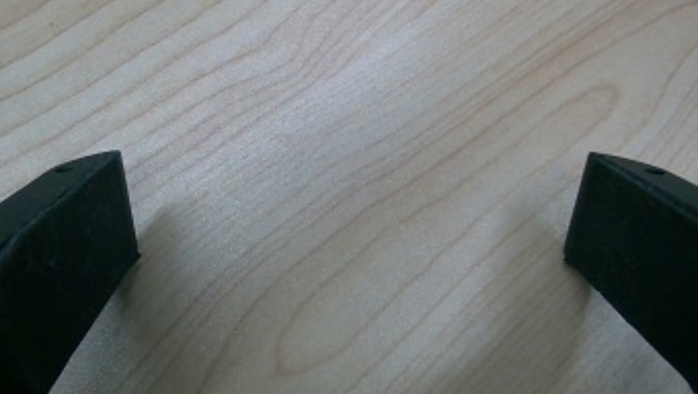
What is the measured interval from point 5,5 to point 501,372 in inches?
5.98

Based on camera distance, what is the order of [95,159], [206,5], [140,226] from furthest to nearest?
[206,5] > [140,226] > [95,159]

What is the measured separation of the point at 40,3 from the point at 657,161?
0.16 m

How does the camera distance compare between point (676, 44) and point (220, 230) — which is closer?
point (220, 230)

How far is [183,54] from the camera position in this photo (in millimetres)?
111

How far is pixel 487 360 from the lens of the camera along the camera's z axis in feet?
0.30

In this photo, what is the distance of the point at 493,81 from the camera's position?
115 mm

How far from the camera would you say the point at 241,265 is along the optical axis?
0.10 metres

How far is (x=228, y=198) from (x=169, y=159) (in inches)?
0.69

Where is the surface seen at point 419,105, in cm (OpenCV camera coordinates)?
(1.7, -2.3, 11.1)

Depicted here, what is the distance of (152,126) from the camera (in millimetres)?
104

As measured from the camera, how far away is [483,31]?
4.71 inches

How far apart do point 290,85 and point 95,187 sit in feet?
0.19

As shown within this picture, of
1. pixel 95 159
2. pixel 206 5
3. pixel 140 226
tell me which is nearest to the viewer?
pixel 95 159

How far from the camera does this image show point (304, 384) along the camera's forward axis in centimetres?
8.9

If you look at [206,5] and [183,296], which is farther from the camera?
[206,5]

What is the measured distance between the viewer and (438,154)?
0.11 meters

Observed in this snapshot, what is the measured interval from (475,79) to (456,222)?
0.127 feet

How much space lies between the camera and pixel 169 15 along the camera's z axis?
115 mm

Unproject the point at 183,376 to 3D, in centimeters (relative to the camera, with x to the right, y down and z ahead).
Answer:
(-3.3, 3.6, 8.7)

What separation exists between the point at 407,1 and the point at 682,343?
3.85 inches

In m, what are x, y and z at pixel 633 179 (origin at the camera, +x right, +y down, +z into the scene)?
(0.045, -0.003, 0.073)

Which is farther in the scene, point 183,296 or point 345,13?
point 345,13
